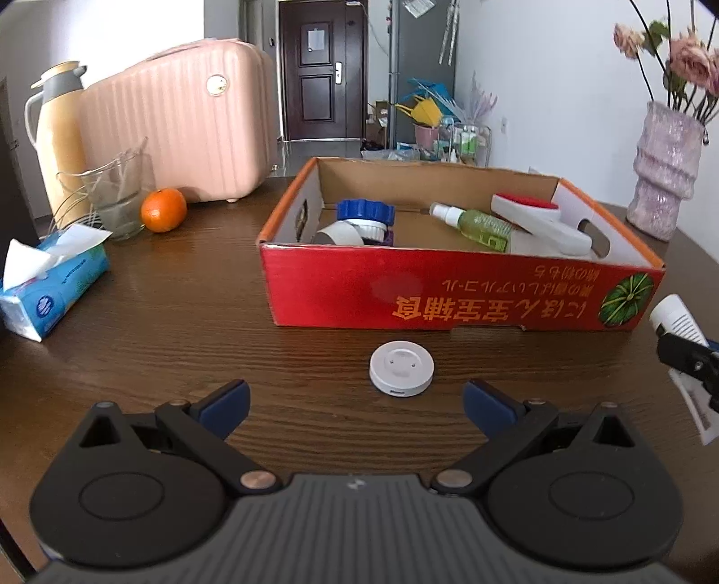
- how wide would u say the round white disc is
(Unit: centimeters) Roughly is fine. Just the number.
= 4
- ok so the white-and-red brush and the pink case, which one is further away from the camera in this shot
= pink case
- Is it the round white disc or the blue-capped jar that's farther from the camera?
= blue-capped jar
- Which is closer: the green spray bottle, the box?
= box
- Tell me how far it is between the blue-capped jar at (365, 216) and the white-and-red brush at (535, 216). (Unit: centimeters) Roughly is fine. Just the number.
= 15
